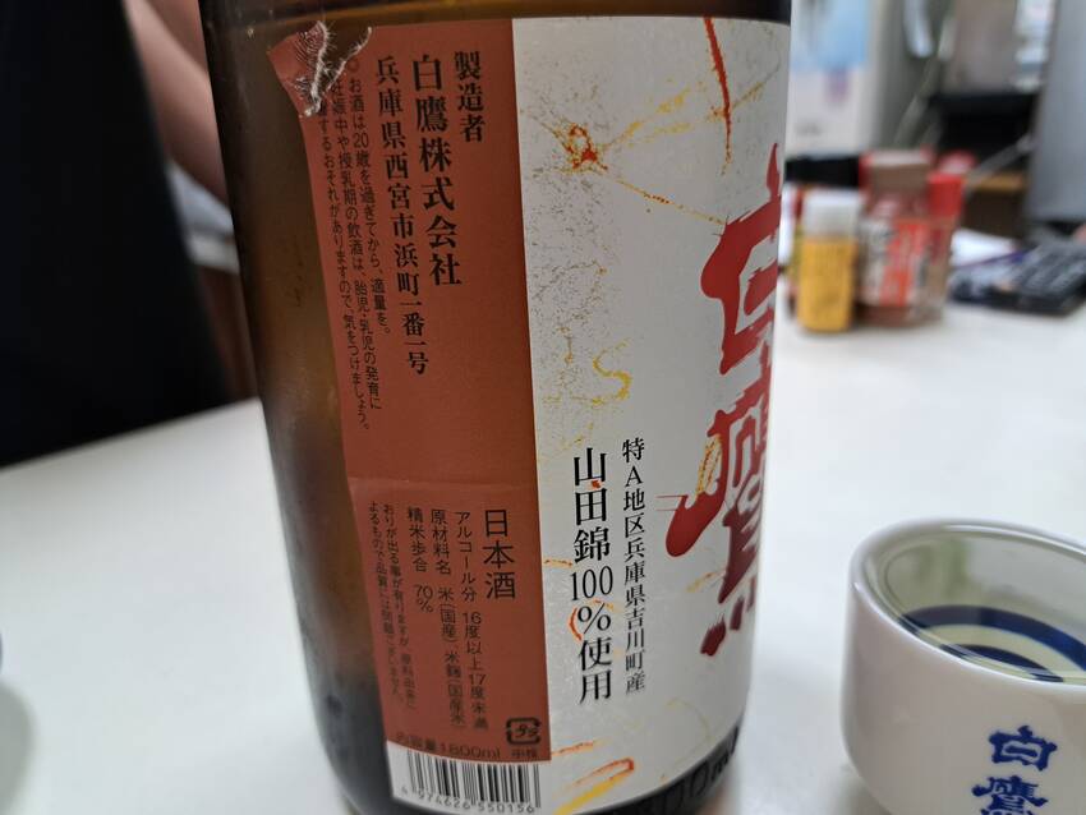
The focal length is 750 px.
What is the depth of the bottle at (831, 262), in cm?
56.7
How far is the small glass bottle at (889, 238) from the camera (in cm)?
57.6
